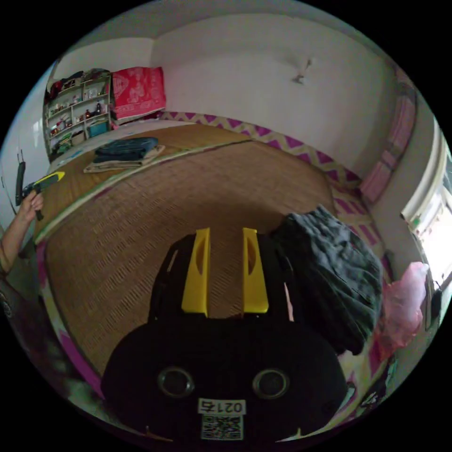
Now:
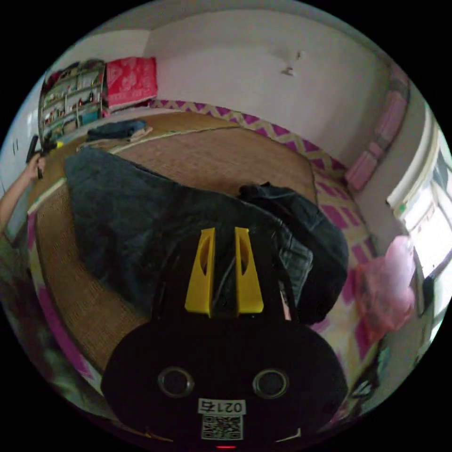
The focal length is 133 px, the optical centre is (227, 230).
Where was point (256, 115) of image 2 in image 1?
[269, 127]
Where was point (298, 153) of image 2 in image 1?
[312, 165]
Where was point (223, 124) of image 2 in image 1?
[235, 137]
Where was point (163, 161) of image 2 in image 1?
[181, 190]
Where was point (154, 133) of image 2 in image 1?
[167, 153]
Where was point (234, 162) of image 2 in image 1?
[254, 187]
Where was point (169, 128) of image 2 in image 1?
[182, 146]
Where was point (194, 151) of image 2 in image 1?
[212, 175]
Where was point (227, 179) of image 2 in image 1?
[251, 211]
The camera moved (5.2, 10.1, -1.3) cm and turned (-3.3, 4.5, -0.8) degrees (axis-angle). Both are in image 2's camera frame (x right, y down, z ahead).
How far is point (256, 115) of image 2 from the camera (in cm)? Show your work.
Same point in image 1: (269, 127)
Lens distortion: too large to triangulate
Depth ≈ 123.3 cm
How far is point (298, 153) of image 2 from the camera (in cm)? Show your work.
Same point in image 1: (312, 165)
Lens distortion: too large to triangulate
Depth ≈ 126.4 cm
